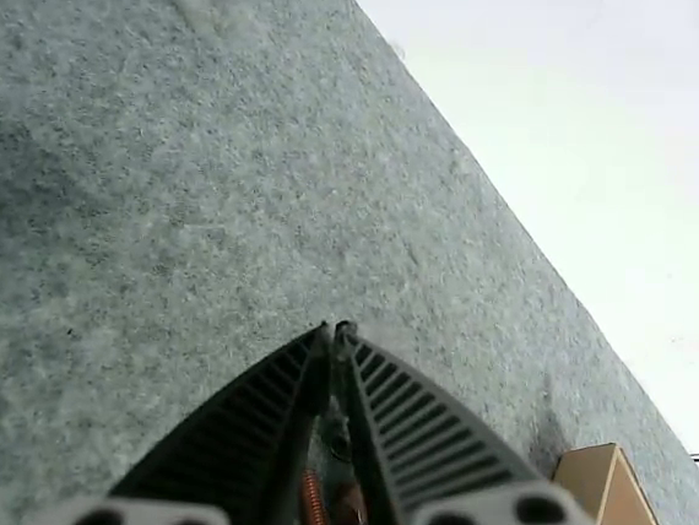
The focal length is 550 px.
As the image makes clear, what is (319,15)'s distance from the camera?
1.193 feet

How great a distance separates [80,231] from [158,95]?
0.078m

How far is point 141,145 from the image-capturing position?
0.726 feet

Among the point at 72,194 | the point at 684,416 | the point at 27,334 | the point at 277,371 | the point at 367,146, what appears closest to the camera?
the point at 277,371

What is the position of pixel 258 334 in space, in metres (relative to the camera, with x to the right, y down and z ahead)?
(-0.038, 0.030, 0.231)

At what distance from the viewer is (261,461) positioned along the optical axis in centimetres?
9.0

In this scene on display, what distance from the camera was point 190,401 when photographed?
0.197 metres

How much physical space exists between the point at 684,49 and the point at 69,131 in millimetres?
390

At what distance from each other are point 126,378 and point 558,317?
40.2 centimetres

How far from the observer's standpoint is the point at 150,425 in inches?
7.22

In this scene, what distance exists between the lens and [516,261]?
18.29 inches

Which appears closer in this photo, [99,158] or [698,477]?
[99,158]

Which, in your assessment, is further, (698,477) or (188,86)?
(698,477)

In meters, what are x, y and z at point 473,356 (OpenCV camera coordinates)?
(0.081, 0.061, 0.358)

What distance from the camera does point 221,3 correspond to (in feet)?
0.958

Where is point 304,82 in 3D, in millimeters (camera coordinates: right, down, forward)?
(-26, -105, 324)

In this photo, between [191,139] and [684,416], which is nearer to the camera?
[191,139]

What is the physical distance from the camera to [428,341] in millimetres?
325

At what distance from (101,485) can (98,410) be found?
0.072 feet

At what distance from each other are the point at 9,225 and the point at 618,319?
0.534m

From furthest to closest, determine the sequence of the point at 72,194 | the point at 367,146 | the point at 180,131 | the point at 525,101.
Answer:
the point at 525,101, the point at 367,146, the point at 180,131, the point at 72,194

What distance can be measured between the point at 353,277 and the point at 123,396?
0.461 ft

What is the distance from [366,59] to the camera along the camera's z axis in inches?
15.33
